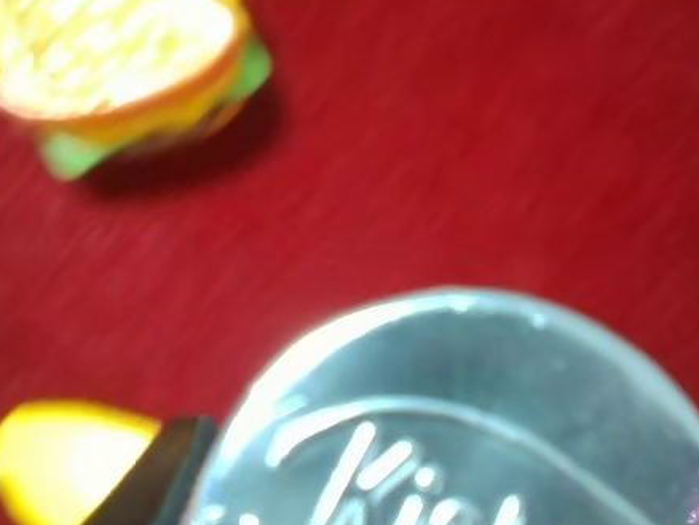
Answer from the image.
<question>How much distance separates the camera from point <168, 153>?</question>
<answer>22.3 centimeters</answer>
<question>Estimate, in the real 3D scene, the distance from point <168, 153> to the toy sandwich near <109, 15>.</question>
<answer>3.6 centimeters</answer>
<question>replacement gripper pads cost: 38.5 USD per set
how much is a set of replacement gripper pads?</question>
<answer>38.5 USD</answer>
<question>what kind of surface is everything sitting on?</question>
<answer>A plain red surface that looks like cloth or felt.</answer>
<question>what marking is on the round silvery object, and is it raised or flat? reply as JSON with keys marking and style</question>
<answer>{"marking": "lettering starting with K", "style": "raised"}</answer>
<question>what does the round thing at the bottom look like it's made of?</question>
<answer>It looks like shiny silver metal or clear plastic.</answer>
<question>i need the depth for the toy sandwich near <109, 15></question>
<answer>20.0 centimeters</answer>
